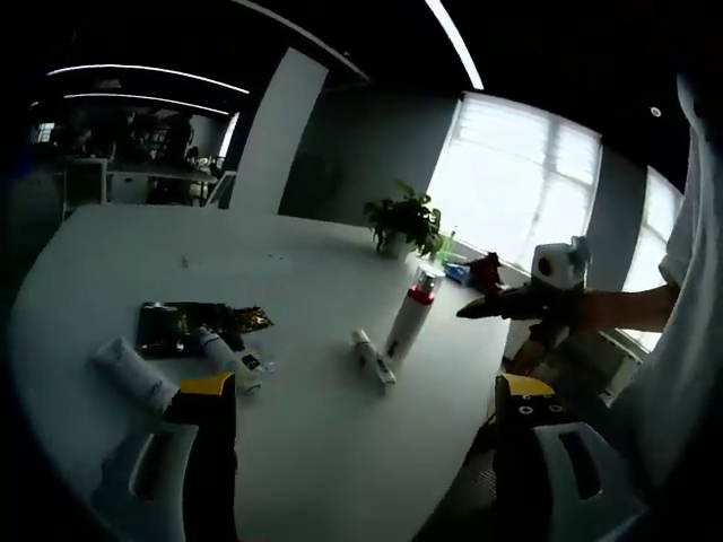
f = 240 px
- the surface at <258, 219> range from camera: 980 mm.
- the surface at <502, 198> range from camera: 2083 mm.
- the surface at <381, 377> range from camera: 300 mm.
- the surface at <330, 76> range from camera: 2755 mm.
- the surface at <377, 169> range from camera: 2806 mm.
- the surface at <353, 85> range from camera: 2906 mm.
